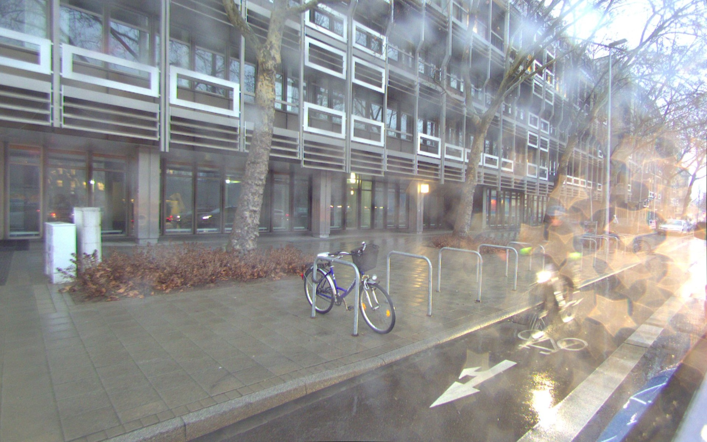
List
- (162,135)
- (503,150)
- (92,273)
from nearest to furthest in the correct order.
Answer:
(92,273) < (162,135) < (503,150)

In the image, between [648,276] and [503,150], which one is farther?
[503,150]

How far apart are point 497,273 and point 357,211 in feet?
45.3

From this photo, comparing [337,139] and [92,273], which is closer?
[92,273]

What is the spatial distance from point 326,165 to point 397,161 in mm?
5816

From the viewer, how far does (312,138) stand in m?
14.7

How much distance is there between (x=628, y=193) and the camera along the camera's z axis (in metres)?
44.9

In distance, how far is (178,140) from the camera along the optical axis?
11.1m

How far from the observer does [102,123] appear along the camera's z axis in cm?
1070

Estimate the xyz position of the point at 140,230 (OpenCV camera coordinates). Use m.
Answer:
(-6.75, 0.43, 11.83)

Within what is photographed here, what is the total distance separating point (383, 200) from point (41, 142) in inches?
691

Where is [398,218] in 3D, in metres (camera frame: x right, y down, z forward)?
(3.38, 0.14, 25.00)

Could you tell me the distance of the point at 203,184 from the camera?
2713 cm

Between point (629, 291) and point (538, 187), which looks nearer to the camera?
point (629, 291)

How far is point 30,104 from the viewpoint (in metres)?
9.61

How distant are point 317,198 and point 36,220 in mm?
10287

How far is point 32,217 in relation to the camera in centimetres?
1217

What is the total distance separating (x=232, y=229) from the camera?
8507 millimetres

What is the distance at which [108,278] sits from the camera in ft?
18.6

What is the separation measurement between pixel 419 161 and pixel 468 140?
7450mm

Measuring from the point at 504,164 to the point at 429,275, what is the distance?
20921mm

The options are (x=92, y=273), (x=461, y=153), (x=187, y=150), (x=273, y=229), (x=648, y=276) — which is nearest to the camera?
(x=92, y=273)

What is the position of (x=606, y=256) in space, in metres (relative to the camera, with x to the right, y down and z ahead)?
(9.88, 1.45, 14.01)
